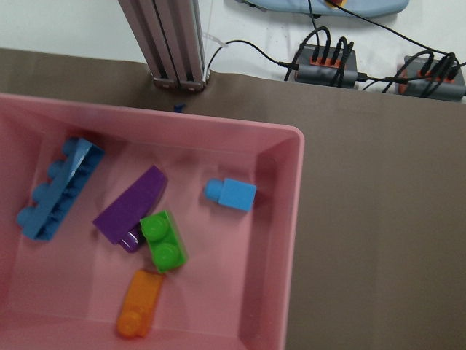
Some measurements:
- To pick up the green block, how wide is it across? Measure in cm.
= 3.4
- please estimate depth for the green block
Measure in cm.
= 36.8
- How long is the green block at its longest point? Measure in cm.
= 6.4
